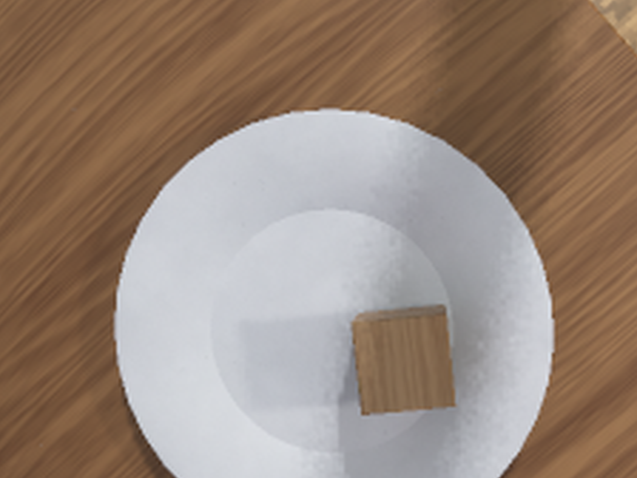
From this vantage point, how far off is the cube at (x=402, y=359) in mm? 257 millimeters
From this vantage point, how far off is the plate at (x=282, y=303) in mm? 301 millimeters
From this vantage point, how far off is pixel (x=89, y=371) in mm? 319 millimeters
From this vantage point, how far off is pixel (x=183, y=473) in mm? 296 millimeters
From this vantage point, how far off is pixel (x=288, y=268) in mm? 300 millimeters
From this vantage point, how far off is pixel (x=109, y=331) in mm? 317 millimeters
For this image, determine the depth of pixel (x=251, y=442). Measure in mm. 300 millimeters
